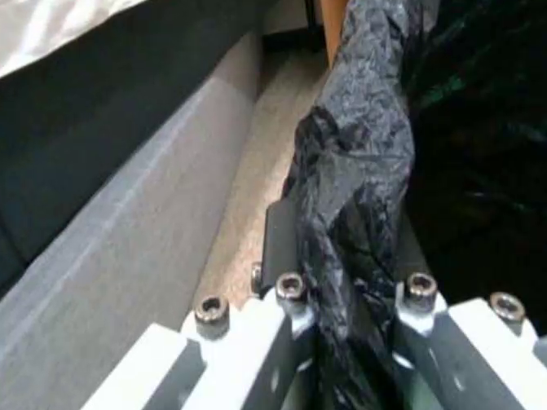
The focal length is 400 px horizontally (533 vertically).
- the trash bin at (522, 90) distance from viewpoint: 18.7 centimetres.
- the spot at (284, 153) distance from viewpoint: 83.8 centimetres.
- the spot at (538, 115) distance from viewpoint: 19.0 centimetres.
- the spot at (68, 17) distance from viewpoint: 36.2 centimetres.
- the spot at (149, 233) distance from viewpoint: 48.9 centimetres.
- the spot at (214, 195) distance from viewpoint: 68.1 centimetres.
